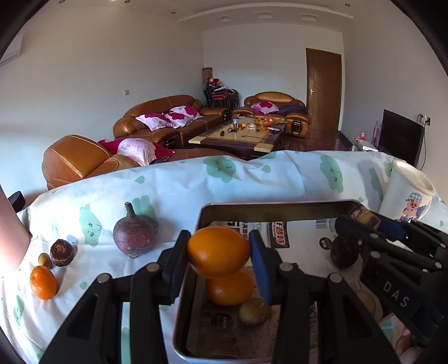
**For an observer way out past the dark brown fruit seen at <134, 231> and the orange seen at <218, 252>, facing the camera, which would be the background object, the orange seen at <218, 252> or the dark brown fruit seen at <134, 231>?**
the orange

**Which one, the dark brown fruit seen at <134, 231> or the orange seen at <218, 252>, is not the rightmost of the two?**
the dark brown fruit

**Turned a quarter turn clockwise, would the dark brown fruit seen at <134, 231> sit above the orange seen at <218, 252> in the picture?**
yes

